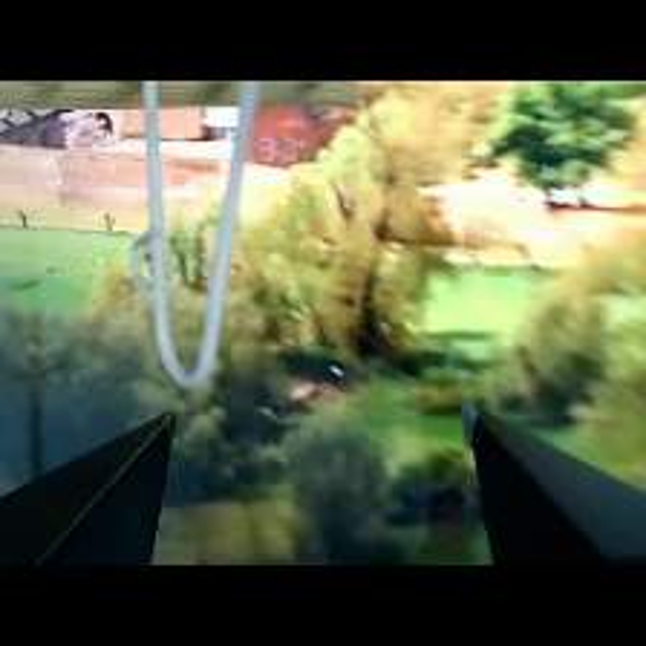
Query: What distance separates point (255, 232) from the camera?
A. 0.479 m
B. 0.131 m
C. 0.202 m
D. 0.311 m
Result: D.
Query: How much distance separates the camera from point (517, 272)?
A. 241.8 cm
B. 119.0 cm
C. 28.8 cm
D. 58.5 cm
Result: C.
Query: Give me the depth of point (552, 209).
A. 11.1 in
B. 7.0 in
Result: A.
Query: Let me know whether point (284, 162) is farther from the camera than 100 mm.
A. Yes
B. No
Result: A.
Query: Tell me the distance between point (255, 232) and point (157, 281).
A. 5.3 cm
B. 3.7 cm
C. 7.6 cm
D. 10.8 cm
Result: A.
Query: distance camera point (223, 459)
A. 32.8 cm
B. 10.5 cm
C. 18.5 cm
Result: A.
